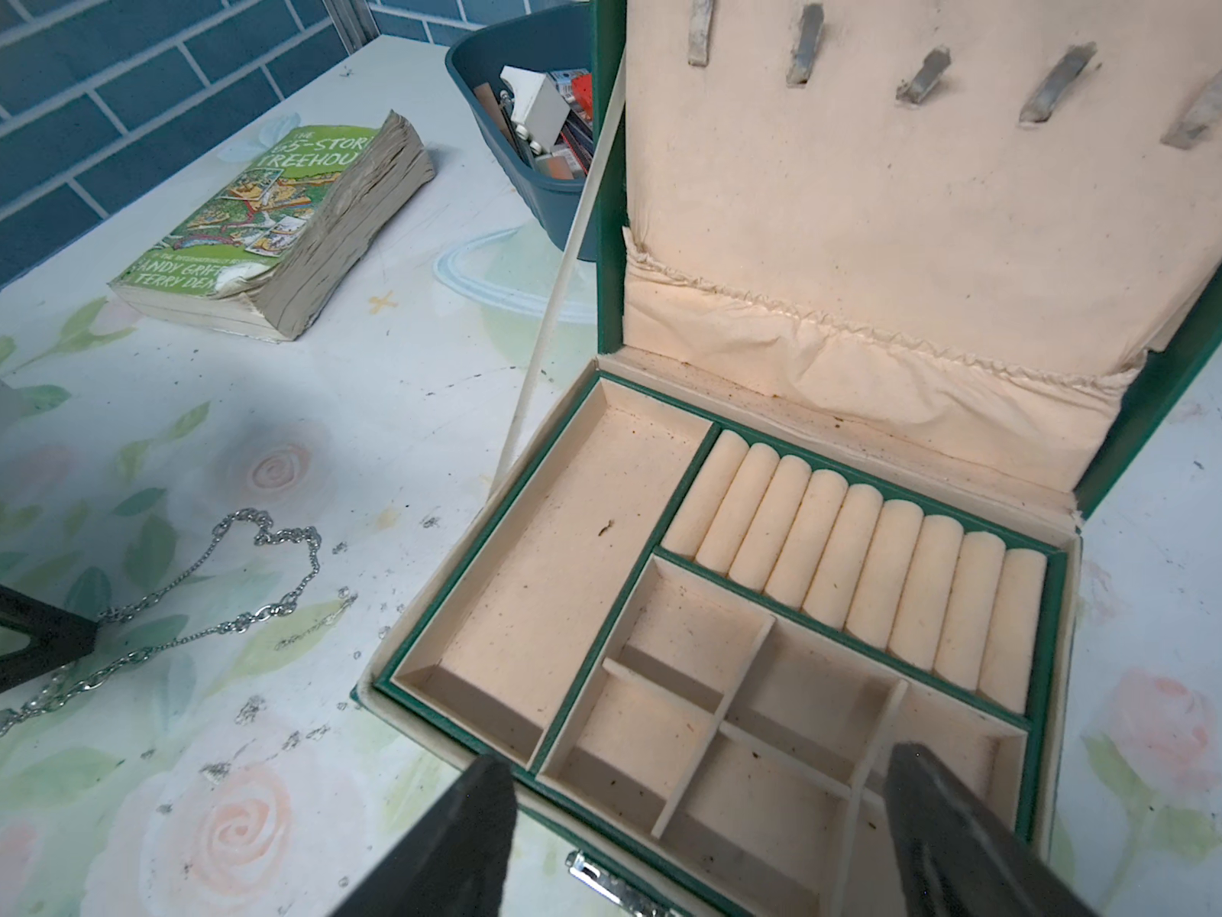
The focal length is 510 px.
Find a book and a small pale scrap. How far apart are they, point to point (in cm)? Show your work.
Book: at (250, 265), depth: about 32.9 cm
Small pale scrap: at (1217, 93), depth: about 14.8 cm
Offset across the image: about 43.3 cm
Depth offset = 32.9 - 14.8 = 18.1 cm
Total distance = sqrt(offset across the image^2 + depth offset^2) = sqrt(43.3^2 + 18.1^2) = 46.9 cm
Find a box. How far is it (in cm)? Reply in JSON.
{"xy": [897, 291], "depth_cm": 21.4}
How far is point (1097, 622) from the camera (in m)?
0.25
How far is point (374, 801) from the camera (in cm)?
21.9
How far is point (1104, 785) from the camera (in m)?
0.21
